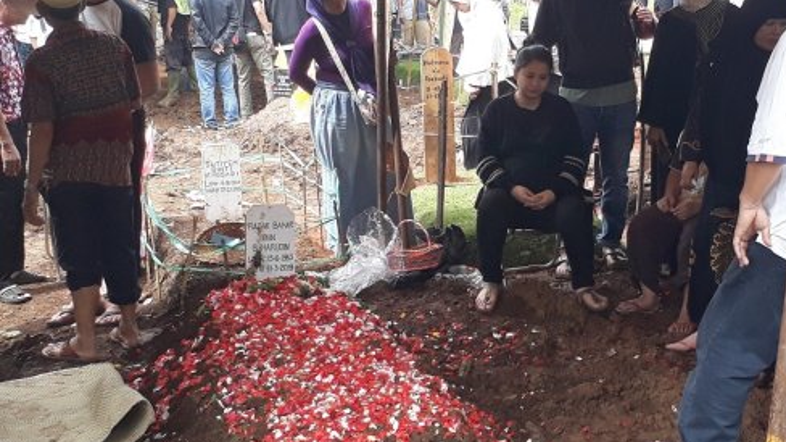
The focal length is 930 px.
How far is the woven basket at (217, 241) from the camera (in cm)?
575.8
